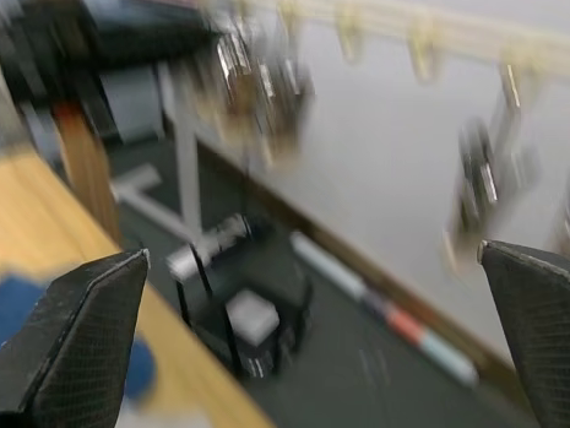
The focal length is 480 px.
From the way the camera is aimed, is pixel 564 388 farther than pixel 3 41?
No

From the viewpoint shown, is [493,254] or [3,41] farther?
[3,41]

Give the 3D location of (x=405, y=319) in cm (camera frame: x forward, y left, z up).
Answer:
(115.6, -28.8, -25.2)

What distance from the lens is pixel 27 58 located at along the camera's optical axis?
0.207m

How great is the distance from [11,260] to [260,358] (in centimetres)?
66.1

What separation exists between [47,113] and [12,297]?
0.746 ft

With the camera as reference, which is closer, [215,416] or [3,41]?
[3,41]

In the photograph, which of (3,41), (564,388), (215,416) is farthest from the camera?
(215,416)

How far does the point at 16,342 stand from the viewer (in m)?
0.066

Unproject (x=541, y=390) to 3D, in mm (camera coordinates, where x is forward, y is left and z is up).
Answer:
(84, -45, -31)

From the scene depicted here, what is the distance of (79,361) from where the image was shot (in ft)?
0.228

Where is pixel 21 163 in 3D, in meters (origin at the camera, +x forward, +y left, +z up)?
(0.572, 0.319, 0.061)

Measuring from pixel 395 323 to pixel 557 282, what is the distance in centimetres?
111.9

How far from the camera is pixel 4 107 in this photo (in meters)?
0.209

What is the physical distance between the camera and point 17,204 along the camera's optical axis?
0.503 metres

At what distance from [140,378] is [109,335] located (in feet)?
0.901

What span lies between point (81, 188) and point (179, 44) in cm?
35.7

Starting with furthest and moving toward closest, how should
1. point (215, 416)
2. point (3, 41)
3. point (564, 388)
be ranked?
1. point (215, 416)
2. point (3, 41)
3. point (564, 388)

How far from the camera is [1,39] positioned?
20.3cm

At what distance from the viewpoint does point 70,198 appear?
0.518 meters

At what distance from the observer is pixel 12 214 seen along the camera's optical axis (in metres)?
0.489

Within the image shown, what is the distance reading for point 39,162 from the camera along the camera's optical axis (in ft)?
1.894
